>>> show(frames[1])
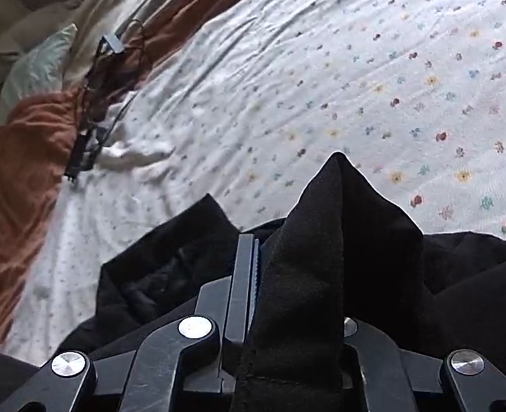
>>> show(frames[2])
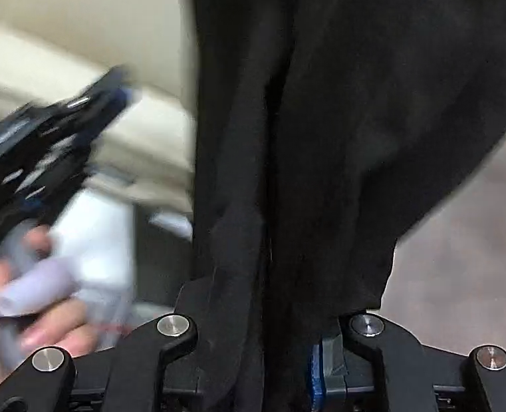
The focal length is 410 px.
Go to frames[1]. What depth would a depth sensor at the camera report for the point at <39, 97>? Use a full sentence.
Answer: In camera coordinates, the point at <39, 97> has a depth of 993 mm.
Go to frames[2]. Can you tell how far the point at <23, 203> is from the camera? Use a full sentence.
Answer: Relative to the camera, the point at <23, 203> sits at a depth of 196 mm.
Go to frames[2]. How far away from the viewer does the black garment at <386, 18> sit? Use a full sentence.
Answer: Along the camera's viewing axis, the black garment at <386, 18> is 81 mm out.
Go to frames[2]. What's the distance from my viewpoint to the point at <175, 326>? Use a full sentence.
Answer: The camera's distance to the point at <175, 326> comes out to 91 mm.
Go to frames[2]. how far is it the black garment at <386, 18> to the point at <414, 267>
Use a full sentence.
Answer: The black garment at <386, 18> and the point at <414, 267> are 194 mm apart.
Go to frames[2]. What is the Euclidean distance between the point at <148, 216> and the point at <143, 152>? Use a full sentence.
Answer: The vector from the point at <148, 216> to the point at <143, 152> has a length of 124 mm.
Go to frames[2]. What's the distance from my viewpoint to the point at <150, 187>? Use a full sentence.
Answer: Looking through the camera, the point at <150, 187> is about 511 mm away.
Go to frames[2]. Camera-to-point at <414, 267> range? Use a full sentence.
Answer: The scene depth at the point at <414, 267> is 242 mm.
